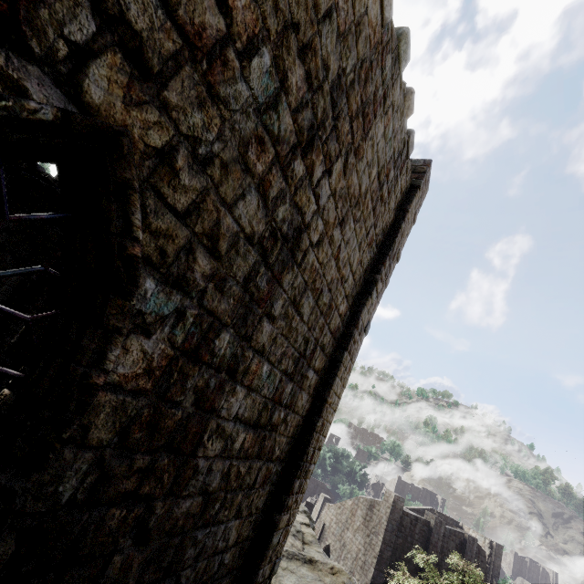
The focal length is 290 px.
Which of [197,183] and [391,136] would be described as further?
[391,136]

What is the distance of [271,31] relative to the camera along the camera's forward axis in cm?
277

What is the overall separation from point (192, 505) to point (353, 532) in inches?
1357

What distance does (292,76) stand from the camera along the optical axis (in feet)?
10.5

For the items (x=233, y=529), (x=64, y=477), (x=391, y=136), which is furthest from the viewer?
(x=391, y=136)

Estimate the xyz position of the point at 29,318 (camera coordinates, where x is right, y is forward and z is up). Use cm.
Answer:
(-187, 208, -18)

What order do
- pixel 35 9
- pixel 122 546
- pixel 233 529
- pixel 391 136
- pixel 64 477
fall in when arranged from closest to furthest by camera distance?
pixel 35 9, pixel 64 477, pixel 122 546, pixel 233 529, pixel 391 136

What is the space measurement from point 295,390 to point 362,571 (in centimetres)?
3125

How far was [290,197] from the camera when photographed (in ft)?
12.7

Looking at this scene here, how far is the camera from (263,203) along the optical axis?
11.2ft

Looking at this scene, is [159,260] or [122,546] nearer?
[159,260]

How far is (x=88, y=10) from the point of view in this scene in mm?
1611

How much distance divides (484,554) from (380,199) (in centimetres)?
3987

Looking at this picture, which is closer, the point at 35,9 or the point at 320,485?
the point at 35,9

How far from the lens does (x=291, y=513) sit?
6.51 meters

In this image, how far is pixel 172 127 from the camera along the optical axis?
2.21 m

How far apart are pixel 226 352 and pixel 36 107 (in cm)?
268

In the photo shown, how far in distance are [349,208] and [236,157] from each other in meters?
3.30

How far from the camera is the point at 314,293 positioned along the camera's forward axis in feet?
17.4

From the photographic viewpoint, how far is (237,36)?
97.0 inches

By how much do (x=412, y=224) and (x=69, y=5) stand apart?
989cm

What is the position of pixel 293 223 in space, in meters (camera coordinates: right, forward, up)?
(0.02, 4.08, 0.96)

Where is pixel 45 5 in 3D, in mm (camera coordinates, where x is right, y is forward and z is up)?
(-1236, 1462, 1437)
